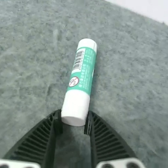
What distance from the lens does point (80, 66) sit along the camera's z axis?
6.66 inches

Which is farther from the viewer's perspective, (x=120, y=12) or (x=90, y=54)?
(x=120, y=12)

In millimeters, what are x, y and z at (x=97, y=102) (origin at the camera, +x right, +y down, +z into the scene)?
(15, 22, 183)

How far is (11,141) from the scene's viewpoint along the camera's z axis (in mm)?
139

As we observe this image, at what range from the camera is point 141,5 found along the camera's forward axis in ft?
0.96

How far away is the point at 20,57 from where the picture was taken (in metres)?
0.19

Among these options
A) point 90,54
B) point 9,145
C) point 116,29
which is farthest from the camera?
point 116,29

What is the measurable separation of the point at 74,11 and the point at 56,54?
104 millimetres

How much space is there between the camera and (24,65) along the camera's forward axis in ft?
0.61

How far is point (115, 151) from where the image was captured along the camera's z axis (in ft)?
0.29

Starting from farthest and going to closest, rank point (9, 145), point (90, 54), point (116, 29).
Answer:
1. point (116, 29)
2. point (90, 54)
3. point (9, 145)

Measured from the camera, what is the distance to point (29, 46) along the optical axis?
20.2 centimetres

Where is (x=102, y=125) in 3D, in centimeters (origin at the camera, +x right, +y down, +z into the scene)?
(1.3, 2.9, 11.2)

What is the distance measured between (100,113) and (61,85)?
0.05 metres

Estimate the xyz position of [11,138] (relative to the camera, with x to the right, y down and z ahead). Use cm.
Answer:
(-6.4, 4.9, 14.1)

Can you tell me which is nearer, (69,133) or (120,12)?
(69,133)

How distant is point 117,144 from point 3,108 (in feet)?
0.38

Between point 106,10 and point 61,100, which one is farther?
point 106,10

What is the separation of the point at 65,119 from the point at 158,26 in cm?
24.9

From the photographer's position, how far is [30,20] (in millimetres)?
229

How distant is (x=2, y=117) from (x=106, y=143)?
104mm

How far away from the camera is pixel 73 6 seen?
0.27 m

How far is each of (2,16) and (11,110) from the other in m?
0.15
